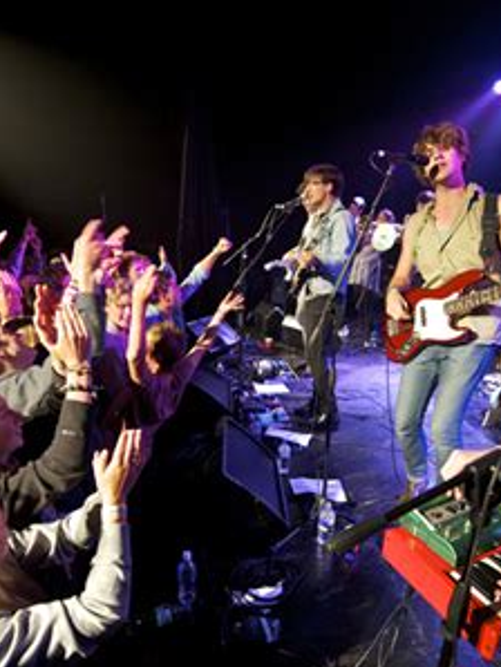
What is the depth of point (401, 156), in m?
3.162
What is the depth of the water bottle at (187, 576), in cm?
278.7
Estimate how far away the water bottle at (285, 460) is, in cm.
455.9
